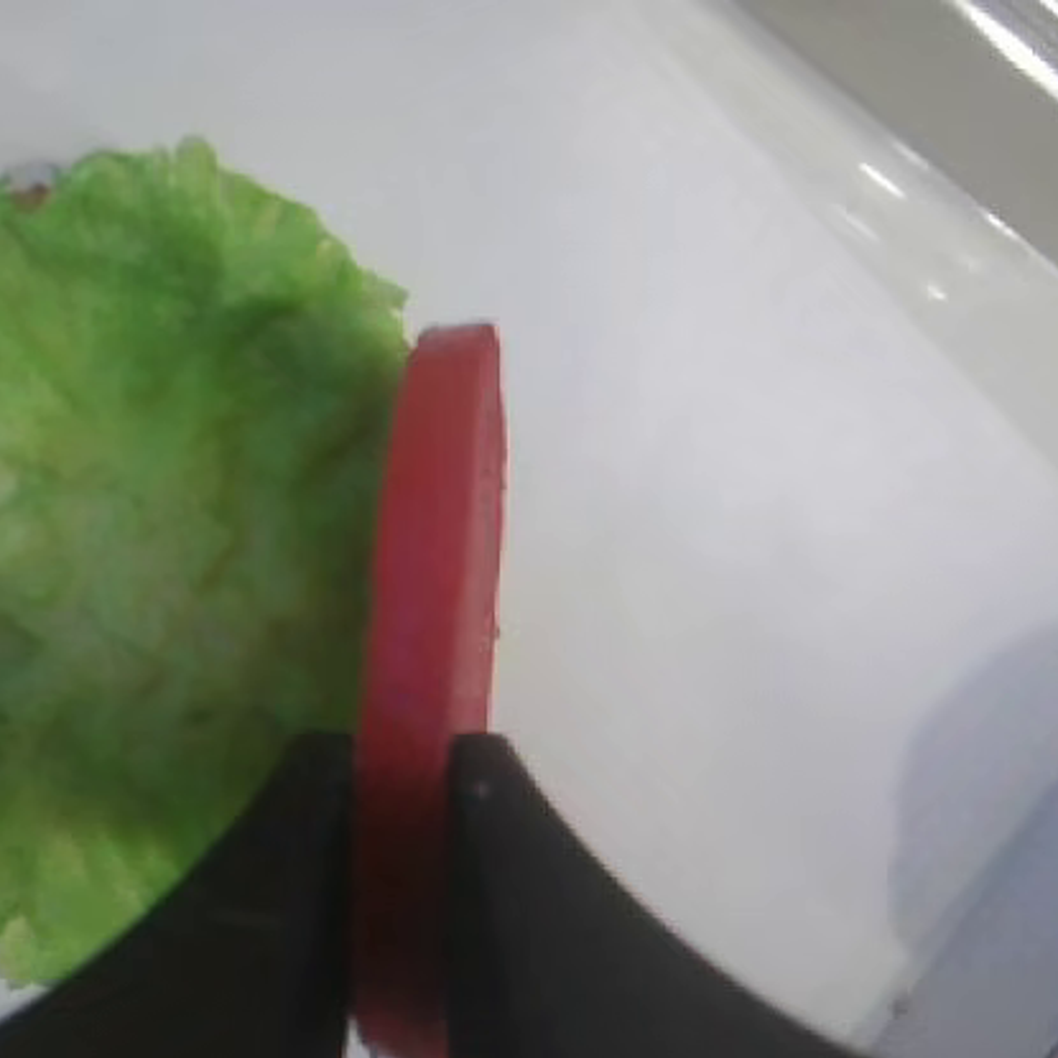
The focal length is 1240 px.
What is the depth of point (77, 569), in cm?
17.8
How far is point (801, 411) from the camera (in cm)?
20.5
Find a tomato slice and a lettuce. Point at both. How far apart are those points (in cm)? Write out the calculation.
Tomato slice: at (429, 664), depth: about 10.7 cm
Lettuce: at (8, 516), depth: about 17.6 cm
Difference across the image: about 6.0 cm
Depth difference = 17.6 - 10.7 = 6.9 cm
Straight-line distance = sqrt(difference across the image^2 + depth difference^2) = sqrt(6.0^2 + 6.9^2) = 9.1 cm
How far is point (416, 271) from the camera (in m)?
0.194
